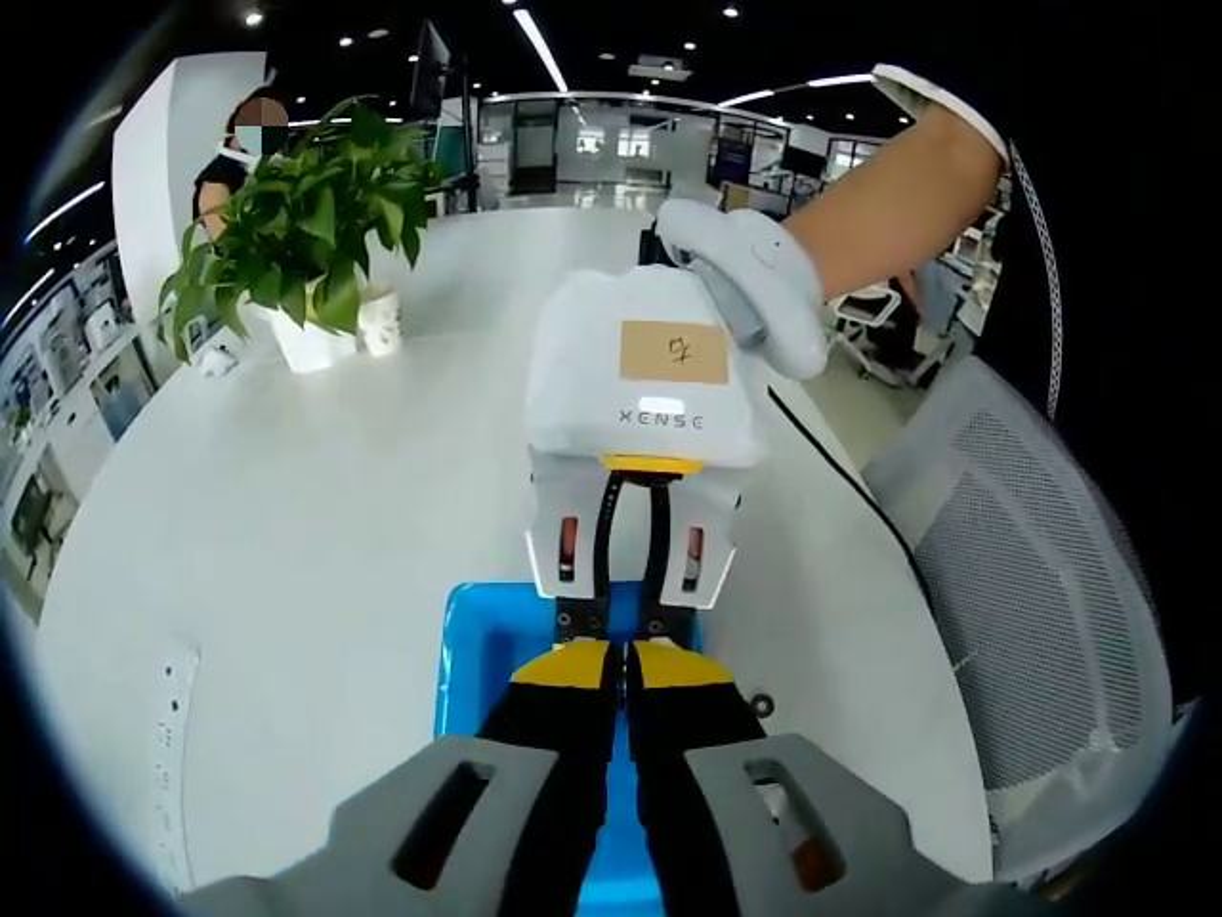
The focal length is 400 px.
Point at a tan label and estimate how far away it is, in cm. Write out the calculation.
Position in the image: (659, 352)
Edge pixels: (622, 349), (727, 354)
Span in the image = √((727 − 622)² + (354 − 349)²) = 105 px
Real span ≈ 2.5 cm
Distance = focal length × real span ÷ span in the image = 400 × 2.5 ÷ 105 = 9.5 cm
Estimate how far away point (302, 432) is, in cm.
33.3
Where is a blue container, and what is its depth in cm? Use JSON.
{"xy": [499, 621], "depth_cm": 20.7}
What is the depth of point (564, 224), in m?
1.06
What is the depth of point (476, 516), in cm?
28.0
